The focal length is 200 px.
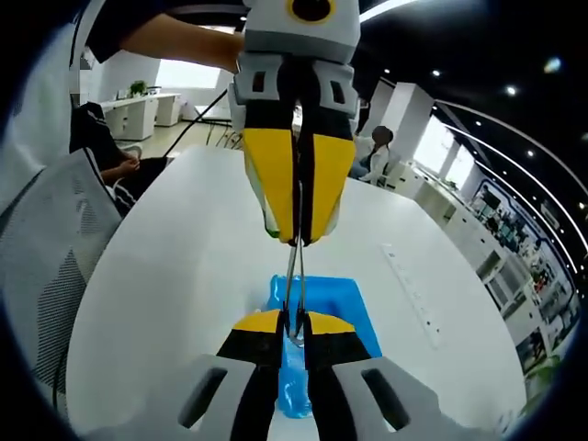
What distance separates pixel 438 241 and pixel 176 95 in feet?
14.870

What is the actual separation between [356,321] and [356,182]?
27.54 inches

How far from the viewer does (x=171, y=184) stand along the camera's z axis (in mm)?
393

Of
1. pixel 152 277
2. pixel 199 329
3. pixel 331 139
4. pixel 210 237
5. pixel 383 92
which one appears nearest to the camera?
pixel 331 139

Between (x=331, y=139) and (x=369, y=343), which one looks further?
(x=369, y=343)

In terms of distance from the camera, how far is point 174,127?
313.2 cm

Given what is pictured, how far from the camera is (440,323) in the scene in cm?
29.9

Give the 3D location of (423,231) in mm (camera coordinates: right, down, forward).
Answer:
(512, 23, 661)

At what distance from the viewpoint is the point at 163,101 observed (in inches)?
103.08

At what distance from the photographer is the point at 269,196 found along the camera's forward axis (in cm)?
7.6

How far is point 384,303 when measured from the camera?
0.313 meters

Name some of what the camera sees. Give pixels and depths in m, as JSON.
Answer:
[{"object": "container", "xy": [330, 294], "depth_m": 0.271}]

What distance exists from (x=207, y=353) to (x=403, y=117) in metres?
4.438

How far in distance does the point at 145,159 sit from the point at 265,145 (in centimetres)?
110.0

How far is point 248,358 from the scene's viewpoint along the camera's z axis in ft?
0.198

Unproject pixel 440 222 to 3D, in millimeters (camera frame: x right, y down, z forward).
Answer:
(2488, -43, 2668)

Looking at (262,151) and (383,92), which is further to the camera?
(383,92)

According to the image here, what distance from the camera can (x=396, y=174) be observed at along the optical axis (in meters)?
3.284
